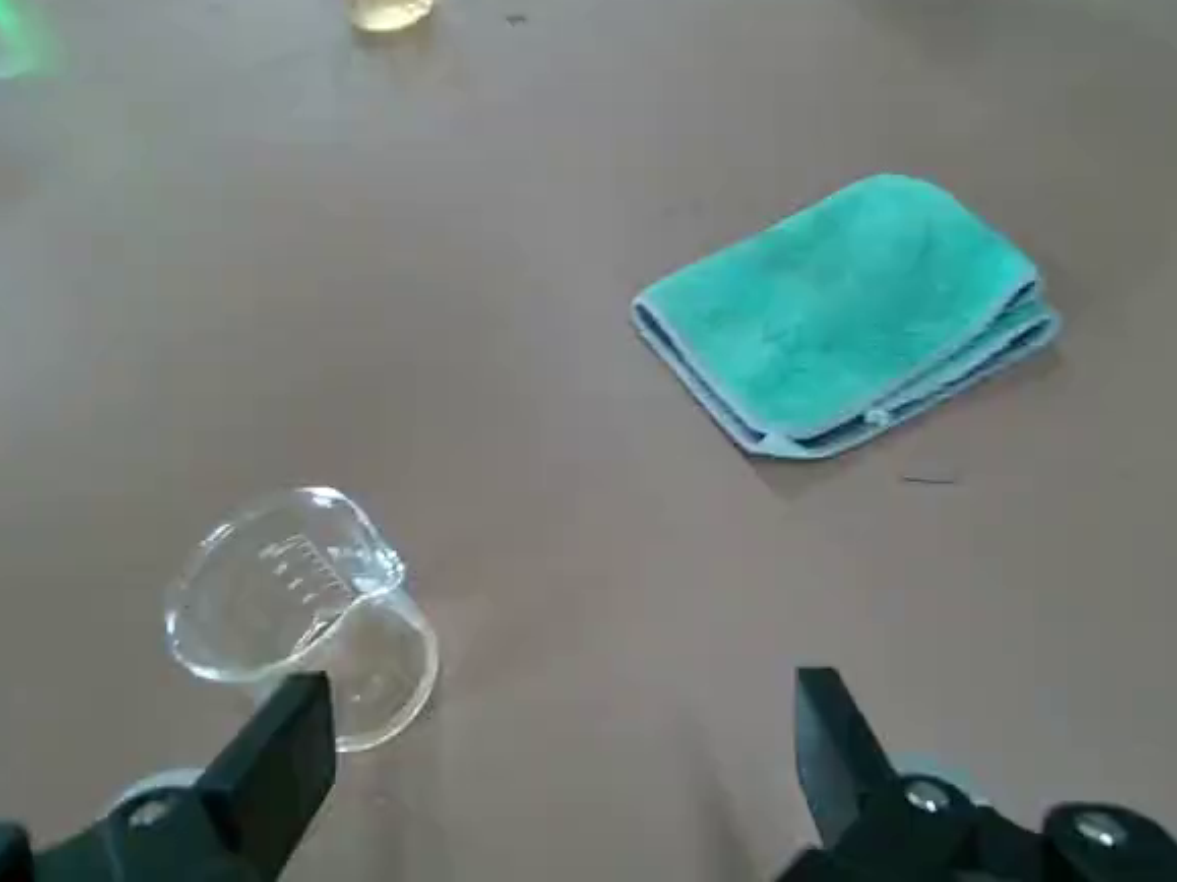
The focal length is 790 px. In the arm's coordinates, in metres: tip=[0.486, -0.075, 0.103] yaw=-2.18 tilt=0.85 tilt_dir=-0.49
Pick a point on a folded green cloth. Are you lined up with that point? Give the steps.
Folded green cloth: at (850, 309)
Spot straight below the gripper: (633, 810)
Offset right in the picture ~ 0.097 m
Offset up in the picture ~ 0.185 m
Picture right, in the arm's axes = (cos(yaw), sin(yaw)) = (cos(-2.18), sin(-2.18)) = (-0.572, -0.820)
Picture up, in the arm's axes = (-sin(yaw), cos(yaw)) = (0.820, -0.572)
Move = offset right * picture right + offset up * picture up = 0.097 * (-0.572, -0.820) + 0.185 * (0.820, -0.572) = (0.096, -0.185) m
Goal = tip + move = (0.486, -0.075) + (0.096, -0.185) = (0.582, -0.260) m
Distance to move = sqrt(0.096**2 + (-0.185)**2) = 0.208 m
Lined up (within 0.02 m)? 0.208 >= 0.02, so no
